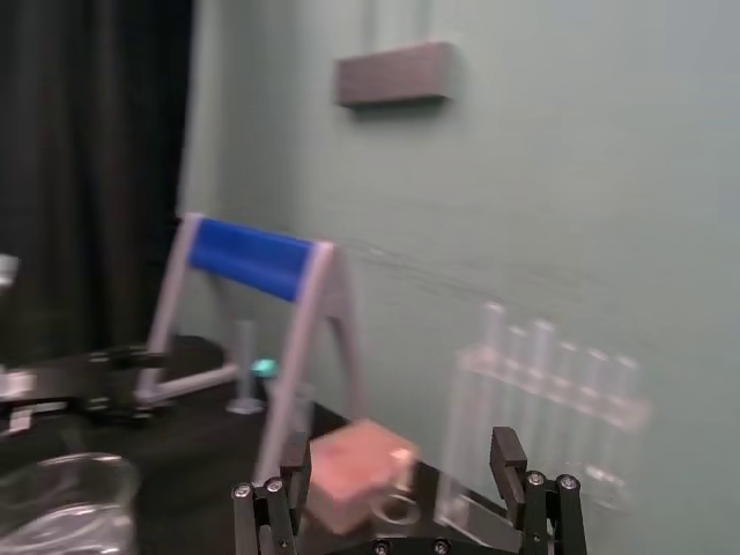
- Estimate how far the surface at (150, 82) lies from the surface at (120, 132) in the physical scene. Report lengths in millimetres.
- 133 mm
- Not the pixel distance, the real one: how far is the surface at (14, 444) from the surface at (46, 186) (millimetres)?
- 732 mm
- What's the 3D distance the surface at (689, 286) to the surface at (162, 482) (millimetres)?
- 676 mm
- Which is further into the scene, the surface at (97, 361) or the surface at (689, 286)?
- the surface at (689, 286)
- From where this photo was taken, how far away is the surface at (46, 186) (millimetres)?
- 1044 mm
- For this image, is the surface at (14, 444) less than 410 mm away from the camera? Answer yes or no.
- no
- how far away is the surface at (150, 82) from the camera in this shot
Report lengths in millimetres.
- 946 mm
- Can you tell me whether the surface at (162, 482) or the surface at (120, 132) is closer to the camera?
- the surface at (162, 482)
